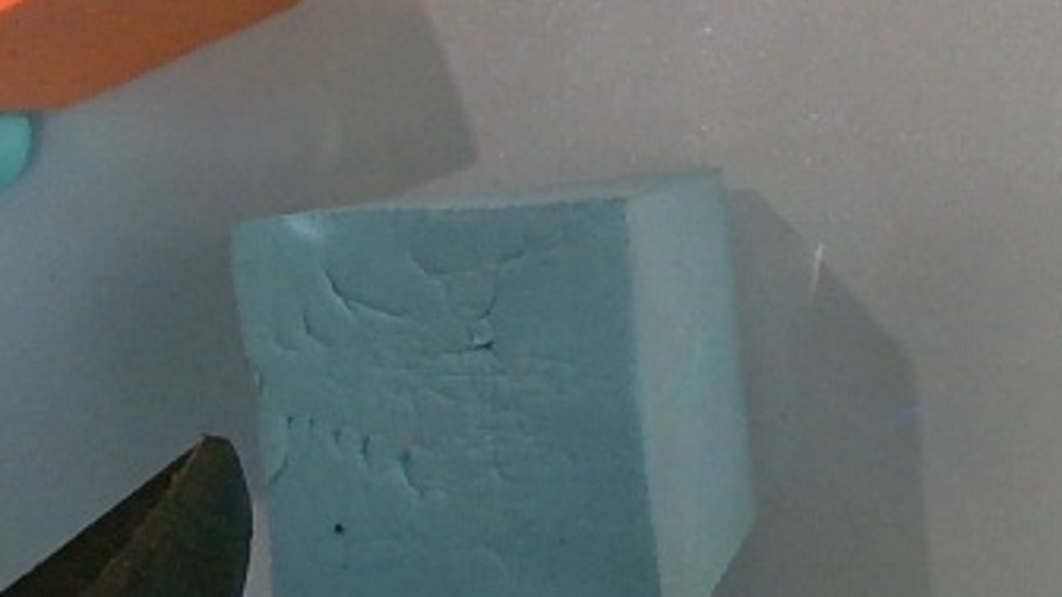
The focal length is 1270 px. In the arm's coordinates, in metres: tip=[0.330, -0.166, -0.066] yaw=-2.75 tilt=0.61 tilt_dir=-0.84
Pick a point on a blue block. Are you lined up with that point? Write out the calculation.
Blue block: at (504, 396)
Where the gripper would land, going straight down: (819, 383)
Offset right in the picture ≈ -0.036 m
Offset up in the picture ≈ 0.002 m
Picture right, in the arm's axes = (cos(yaw), sin(yaw)) = (cos(-2.75), sin(-2.75)) = (-0.924, -0.382)
Picture up, in the arm's axes = (-sin(yaw), cos(yaw)) = (0.382, -0.924)
Move = offset right × picture right + offset up × picture up = -0.036 × (-0.924, -0.382) + 0.002 × (0.382, -0.924) = (0.034, 0.012) m
Goal = tip + move = (0.330, -0.166) + (0.034, 0.012) = (0.364, -0.154) m
Distance to move = √(0.034² + 0.012²) = 0.036 m
Lined up (within 0.02 m)? 0.036 ≥ 0.02, so no
